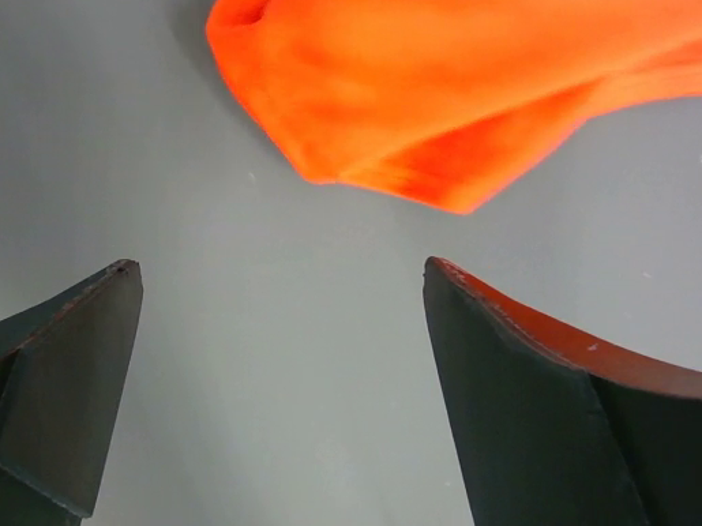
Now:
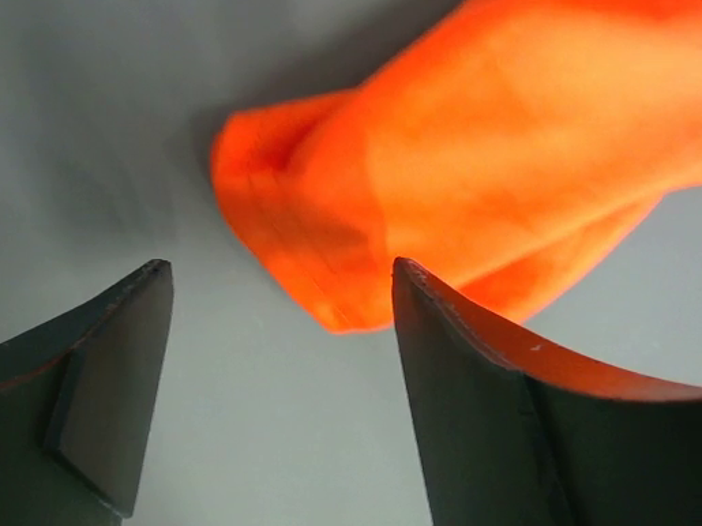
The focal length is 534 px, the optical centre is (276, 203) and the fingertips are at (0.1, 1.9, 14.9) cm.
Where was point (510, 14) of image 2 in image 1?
out of view
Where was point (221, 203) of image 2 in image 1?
[221, 69]
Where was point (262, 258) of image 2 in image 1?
[256, 116]
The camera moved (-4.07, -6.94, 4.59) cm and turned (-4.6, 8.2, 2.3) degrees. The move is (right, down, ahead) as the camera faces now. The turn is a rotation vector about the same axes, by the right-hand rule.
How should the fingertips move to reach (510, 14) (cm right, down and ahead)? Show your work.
Same point in image 1: out of view, so can't triangulate
Estimated depth ≈ 14.4 cm
Right of the camera = (x − centre x) × depth ÷ focal length = (510 − 276) × 14.4 ÷ 534 = 6.3 cm
Down from the camera = (y − centre y) × depth ÷ focal length = (14 − 203) × 14.4 ÷ 534 = -5.1 cm
From the fingertips = (right, down, depth) − fingertips = (6.3, -5.1, 14.4) − (0.1, 1.9, 14.9) = (6.2, -7.0, -0.5) cm
Between the fingers? no
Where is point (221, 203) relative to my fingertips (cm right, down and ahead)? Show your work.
Same point in image 1: (221, 69)
Lens distortion: small
With the camera's turn undone = (221, 69) rotated by (4.6, -8.2, -2.3) degrees = (133, 22)
Parallax in y = 22 − 203 = -181 px
Pixels from centre = 22 − 203 = -181 px
Depth = (focal length × move down − pixels from centre × move ahead) ÷ parallax = (534 × (-6.94) − (-181) × 4.59) ÷ (-181) = (-3705.96 − (-830.79)) ÷ (-181) = -2875.17 ÷ (-181) = 15.9 cm
Right of the camera = (x − centre x) × depth ÷ focal length = (221 − 276) × 15.9 ÷ 534 = -1.6 cm
Down from the camera = (y − centre y) × depth ÷ focal length = (203 − 203) × 15.9 ÷ 534 = 0.0 cm
From the fingertips = (right, down, depth) − fingertips = (-1.6, 0.0, 15.9) − (0.1, 1.9, 14.9) = (-1.7, -1.9, 1.0) cm
Between the fingers? no
